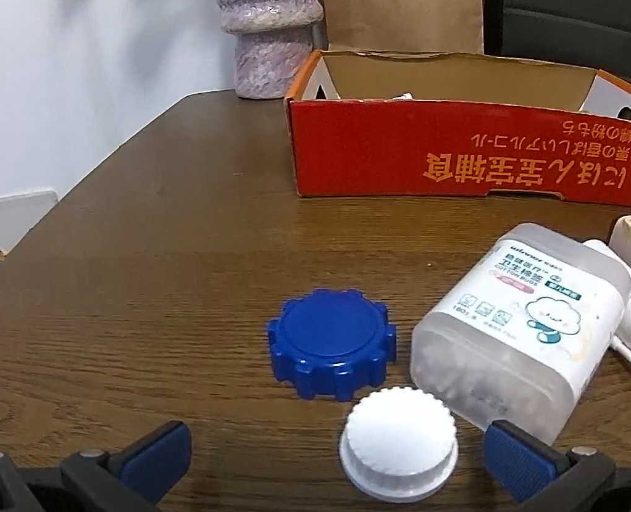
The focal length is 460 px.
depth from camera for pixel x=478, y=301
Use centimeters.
Estimated at 15.3 cm.
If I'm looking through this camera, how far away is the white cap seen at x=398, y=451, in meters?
Around 0.135 m.
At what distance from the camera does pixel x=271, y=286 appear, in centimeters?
It's roughly 24.0 cm from the lens.
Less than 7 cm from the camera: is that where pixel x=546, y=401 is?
no
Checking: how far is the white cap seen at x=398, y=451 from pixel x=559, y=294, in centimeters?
Approximately 8.2 cm.
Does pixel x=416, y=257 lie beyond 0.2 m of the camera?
yes
